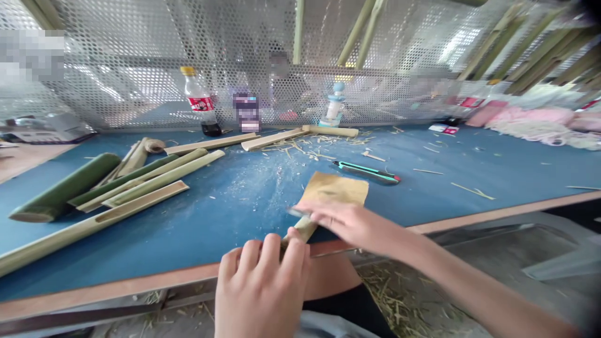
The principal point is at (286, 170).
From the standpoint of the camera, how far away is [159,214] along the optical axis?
25.4 centimetres

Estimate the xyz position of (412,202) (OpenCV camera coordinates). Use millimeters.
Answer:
(254, 85, 300)

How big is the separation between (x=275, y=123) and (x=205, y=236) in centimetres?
55.2

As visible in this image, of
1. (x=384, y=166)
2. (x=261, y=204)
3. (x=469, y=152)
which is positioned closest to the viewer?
(x=261, y=204)

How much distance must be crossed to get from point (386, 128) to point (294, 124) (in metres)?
0.424

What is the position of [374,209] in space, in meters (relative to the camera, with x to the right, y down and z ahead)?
(0.167, 0.098, 0.282)

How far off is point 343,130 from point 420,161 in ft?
0.890

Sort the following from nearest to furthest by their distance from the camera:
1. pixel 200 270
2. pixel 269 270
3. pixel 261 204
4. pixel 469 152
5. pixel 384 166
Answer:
1. pixel 269 270
2. pixel 200 270
3. pixel 261 204
4. pixel 384 166
5. pixel 469 152

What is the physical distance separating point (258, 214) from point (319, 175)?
0.158 m

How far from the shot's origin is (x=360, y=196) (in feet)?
0.923

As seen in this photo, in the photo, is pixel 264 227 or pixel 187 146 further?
pixel 187 146

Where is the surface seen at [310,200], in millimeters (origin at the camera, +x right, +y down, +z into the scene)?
(42, 69, 262)

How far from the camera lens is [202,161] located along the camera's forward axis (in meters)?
0.379

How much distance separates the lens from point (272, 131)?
58.8cm

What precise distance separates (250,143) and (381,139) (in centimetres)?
48.6

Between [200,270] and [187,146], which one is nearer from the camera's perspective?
[200,270]

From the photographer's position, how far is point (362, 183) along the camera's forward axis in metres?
0.297

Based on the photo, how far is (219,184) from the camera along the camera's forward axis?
1.061ft

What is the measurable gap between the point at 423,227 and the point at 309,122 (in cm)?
55.5

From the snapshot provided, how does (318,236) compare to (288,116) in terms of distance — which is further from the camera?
(288,116)

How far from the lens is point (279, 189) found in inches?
12.52

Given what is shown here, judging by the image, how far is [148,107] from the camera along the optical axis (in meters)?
0.804

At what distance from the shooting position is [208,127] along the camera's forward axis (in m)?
0.508
